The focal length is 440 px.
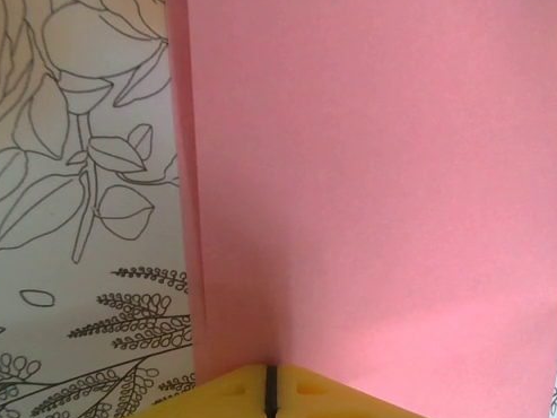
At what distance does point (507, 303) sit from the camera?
11.1 cm

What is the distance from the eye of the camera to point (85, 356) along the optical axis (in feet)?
0.25

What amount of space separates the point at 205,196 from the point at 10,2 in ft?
0.13

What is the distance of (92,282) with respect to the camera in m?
0.07

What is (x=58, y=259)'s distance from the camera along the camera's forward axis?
7.2 centimetres

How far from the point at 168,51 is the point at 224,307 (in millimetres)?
47

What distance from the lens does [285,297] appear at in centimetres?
8.8

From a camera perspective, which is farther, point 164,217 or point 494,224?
point 494,224

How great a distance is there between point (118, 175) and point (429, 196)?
0.207 feet

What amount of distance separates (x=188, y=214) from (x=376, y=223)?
0.04m

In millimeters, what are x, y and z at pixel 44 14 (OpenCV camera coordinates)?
(-35, -29, 64)

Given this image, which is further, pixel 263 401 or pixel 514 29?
pixel 514 29

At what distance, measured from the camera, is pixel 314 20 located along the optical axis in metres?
0.08

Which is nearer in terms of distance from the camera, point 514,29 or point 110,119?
point 110,119

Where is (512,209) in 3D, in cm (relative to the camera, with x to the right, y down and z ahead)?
(5.4, 0.0, 10.4)

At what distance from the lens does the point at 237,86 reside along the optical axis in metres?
0.08

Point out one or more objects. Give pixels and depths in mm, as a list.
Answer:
- paper [383, 179]: 90 mm

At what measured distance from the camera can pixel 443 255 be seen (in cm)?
10.0
